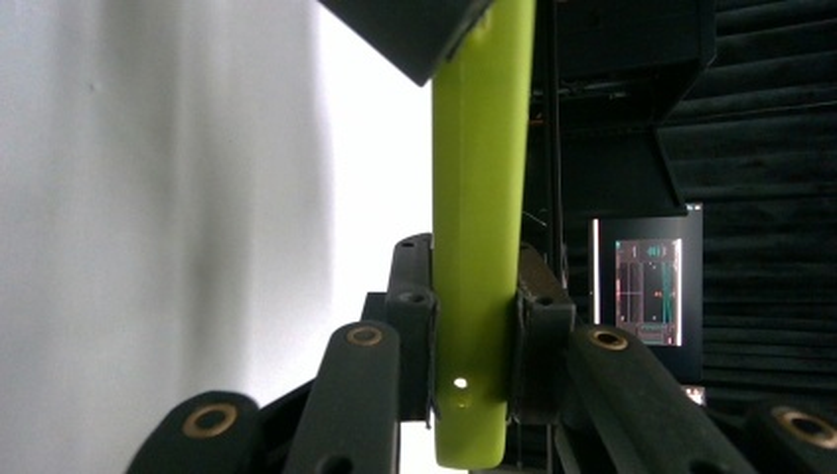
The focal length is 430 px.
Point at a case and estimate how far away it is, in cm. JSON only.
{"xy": [476, 245], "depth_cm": 7.6}
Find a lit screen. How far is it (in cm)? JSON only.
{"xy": [648, 291], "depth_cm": 115.1}
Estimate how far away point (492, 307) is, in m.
0.080
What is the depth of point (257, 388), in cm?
15.0
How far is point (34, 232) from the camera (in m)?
0.089
